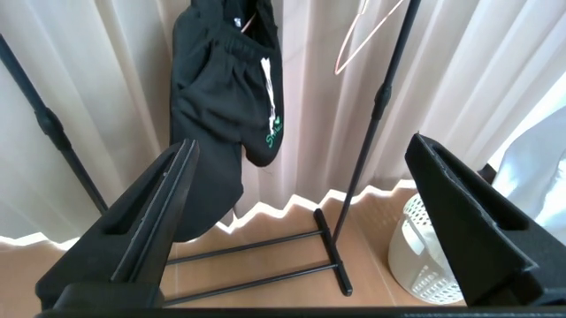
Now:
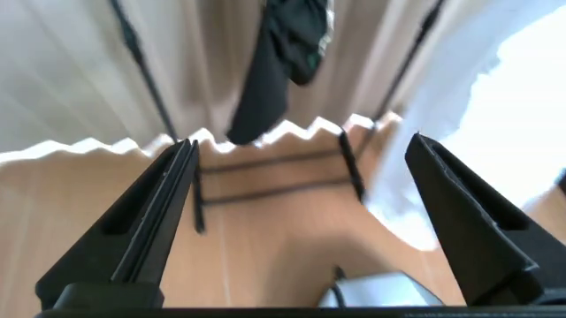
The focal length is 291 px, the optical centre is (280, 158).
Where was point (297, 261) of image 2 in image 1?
out of view
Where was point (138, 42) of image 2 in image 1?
[61, 129]
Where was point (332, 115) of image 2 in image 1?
[305, 192]
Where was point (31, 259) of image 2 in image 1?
out of view
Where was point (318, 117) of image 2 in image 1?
[293, 195]
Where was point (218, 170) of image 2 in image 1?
[181, 260]
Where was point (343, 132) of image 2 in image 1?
[318, 209]
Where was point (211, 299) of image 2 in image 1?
out of view
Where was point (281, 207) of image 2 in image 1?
[252, 301]
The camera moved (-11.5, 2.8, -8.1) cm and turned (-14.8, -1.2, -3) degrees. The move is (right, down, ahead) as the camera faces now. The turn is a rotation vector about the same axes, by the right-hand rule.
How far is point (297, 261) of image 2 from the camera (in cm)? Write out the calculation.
In image 1: out of view, so can't triangulate
Estimated depth ≈ 123.0 cm
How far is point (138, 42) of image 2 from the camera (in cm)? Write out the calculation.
In image 1: (61, 129)
Lens distortion: small
Without the rotation = (61, 129) rotated by (14.8, 1.2, 3) degrees = (60, 38)
Parallax in x = 60 − 138 = -78 px
Pixels from centre = 60 − 280 = -220 px
Depth = (focal length × move right − pixels from centre × move ahead) / parallax = (291 × (-11.5) − (-220) × (-8.1)) / (-78) = (-3346.5 − 1782) / (-78) = -5128.5 / (-78) = 65.8 cm
